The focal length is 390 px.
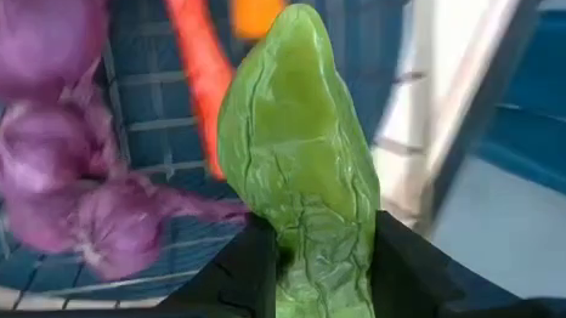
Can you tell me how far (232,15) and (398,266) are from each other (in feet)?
0.597

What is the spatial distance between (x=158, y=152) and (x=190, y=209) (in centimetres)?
4.3

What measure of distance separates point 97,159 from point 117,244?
0.045 m

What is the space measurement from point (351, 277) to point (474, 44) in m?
0.243

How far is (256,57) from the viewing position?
86mm

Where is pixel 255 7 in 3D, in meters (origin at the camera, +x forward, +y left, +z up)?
(0.213, 0.015, 0.082)

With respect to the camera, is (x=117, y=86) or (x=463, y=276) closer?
(x=463, y=276)

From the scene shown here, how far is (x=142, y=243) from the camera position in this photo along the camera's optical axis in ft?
0.641

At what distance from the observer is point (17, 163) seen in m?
0.175

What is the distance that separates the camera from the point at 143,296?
27.5cm

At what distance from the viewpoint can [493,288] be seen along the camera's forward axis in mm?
66

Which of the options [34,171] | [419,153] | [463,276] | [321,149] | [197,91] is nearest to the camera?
[463,276]

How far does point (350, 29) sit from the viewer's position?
0.840 ft

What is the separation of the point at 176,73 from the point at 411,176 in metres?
0.184

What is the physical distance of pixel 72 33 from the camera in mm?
162

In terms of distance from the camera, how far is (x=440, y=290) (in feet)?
0.217

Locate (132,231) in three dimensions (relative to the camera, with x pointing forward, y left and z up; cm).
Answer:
(19.1, 7.3, -3.5)

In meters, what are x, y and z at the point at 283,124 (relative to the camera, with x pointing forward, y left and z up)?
(0.088, 0.000, 0.008)

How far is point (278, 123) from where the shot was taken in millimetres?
88

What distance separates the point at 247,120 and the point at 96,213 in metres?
0.130

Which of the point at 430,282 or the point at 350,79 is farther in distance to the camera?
the point at 350,79

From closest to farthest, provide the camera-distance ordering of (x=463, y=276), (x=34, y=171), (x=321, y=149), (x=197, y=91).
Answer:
(x=463, y=276), (x=321, y=149), (x=34, y=171), (x=197, y=91)
